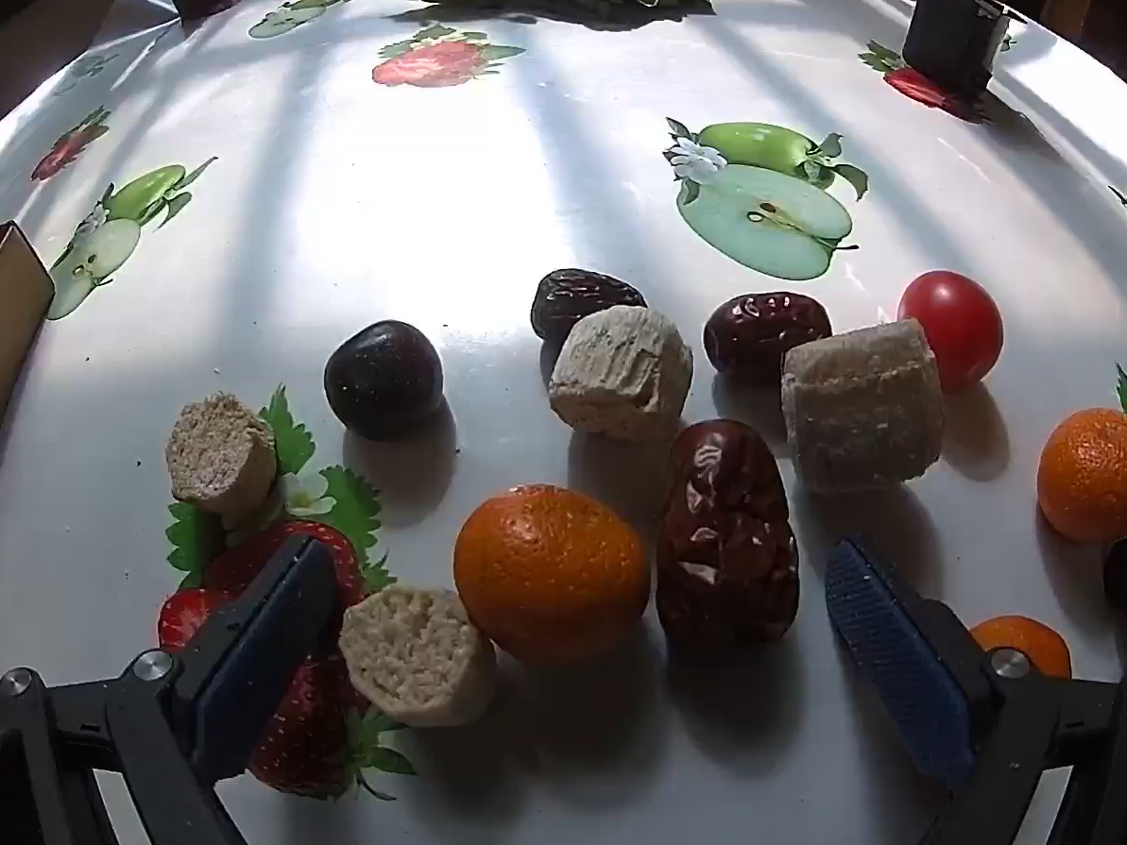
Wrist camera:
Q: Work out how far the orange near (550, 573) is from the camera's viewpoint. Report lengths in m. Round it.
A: The distance between the lens and the orange near (550, 573) is 0.08 m.
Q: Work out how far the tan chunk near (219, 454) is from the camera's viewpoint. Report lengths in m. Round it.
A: The distance between the lens and the tan chunk near (219, 454) is 0.11 m.
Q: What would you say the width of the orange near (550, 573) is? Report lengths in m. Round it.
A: The width of the orange near (550, 573) is 0.03 m.
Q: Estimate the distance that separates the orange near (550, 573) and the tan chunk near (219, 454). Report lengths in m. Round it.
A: distance from the orange near (550, 573) to the tan chunk near (219, 454) is roughly 0.08 m
